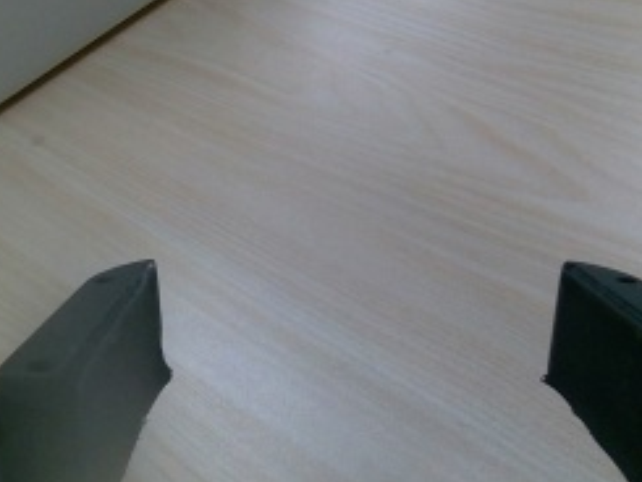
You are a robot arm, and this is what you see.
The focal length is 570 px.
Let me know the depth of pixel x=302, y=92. 26.1 cm
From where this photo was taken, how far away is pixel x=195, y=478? 15.9 cm
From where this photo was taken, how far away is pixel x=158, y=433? 16.7 cm
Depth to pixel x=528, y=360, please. 17.6 cm
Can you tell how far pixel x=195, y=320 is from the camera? 19.0 cm
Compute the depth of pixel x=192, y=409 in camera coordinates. 17.2 cm
